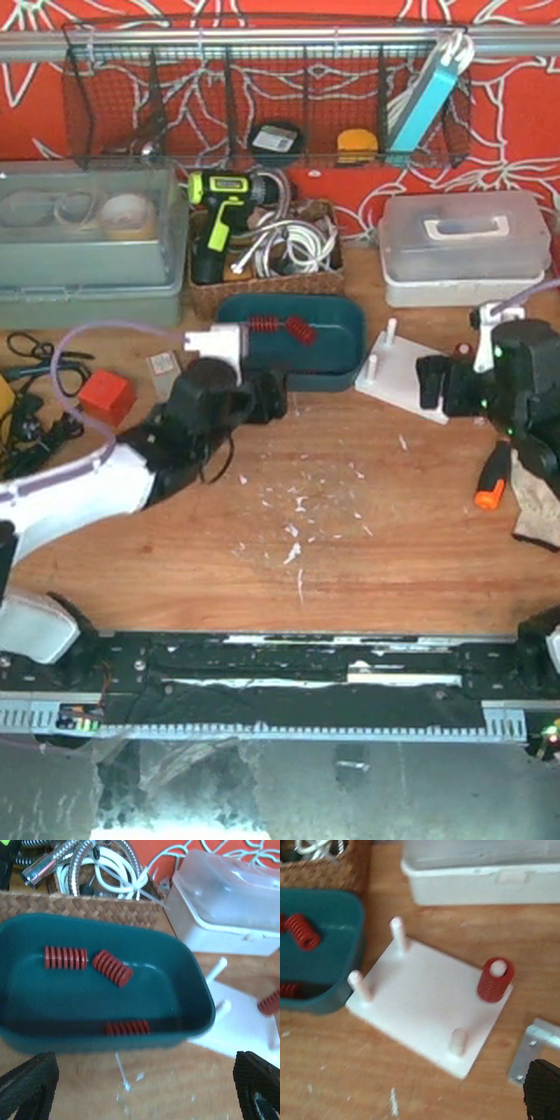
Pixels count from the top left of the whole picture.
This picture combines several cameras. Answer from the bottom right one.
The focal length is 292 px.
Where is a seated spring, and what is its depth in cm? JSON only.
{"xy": [494, 981], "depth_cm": 28.6}
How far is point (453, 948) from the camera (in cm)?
38.5
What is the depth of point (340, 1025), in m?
0.36
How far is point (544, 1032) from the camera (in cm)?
29.9
